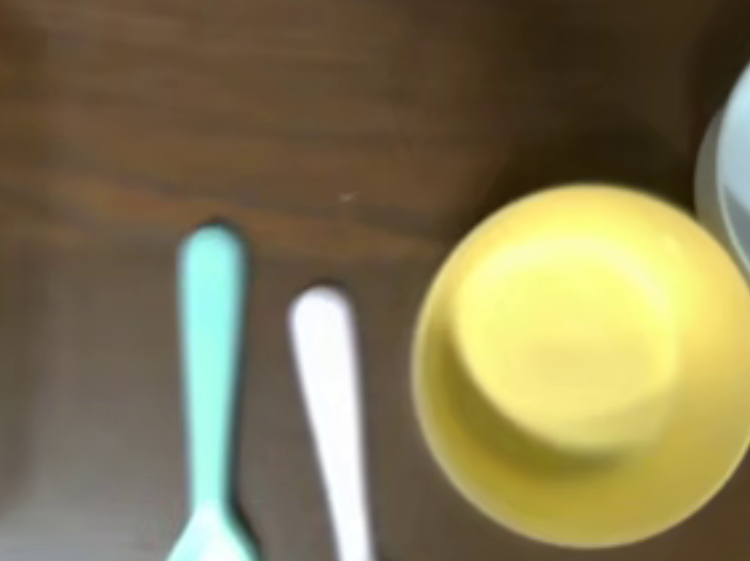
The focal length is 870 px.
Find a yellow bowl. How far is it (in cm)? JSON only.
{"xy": [586, 338], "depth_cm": 33.1}
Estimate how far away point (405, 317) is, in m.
0.328
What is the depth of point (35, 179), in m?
0.321
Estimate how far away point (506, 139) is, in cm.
33.4
